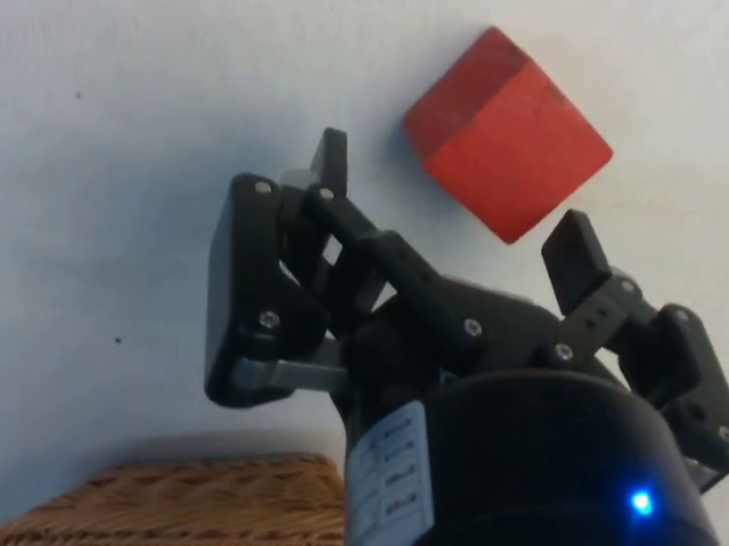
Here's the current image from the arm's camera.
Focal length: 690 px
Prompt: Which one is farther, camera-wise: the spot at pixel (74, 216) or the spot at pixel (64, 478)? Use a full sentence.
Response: Of the two, the spot at pixel (74, 216) and the spot at pixel (64, 478), the farther is the spot at pixel (64, 478).

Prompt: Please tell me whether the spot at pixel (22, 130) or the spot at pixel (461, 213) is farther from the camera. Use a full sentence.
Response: Of the spot at pixel (22, 130) and the spot at pixel (461, 213), the one farther from the camera is the spot at pixel (461, 213).

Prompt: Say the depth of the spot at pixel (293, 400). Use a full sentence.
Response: Seen from the camera, the spot at pixel (293, 400) lies at a depth of 34.9 centimeters.

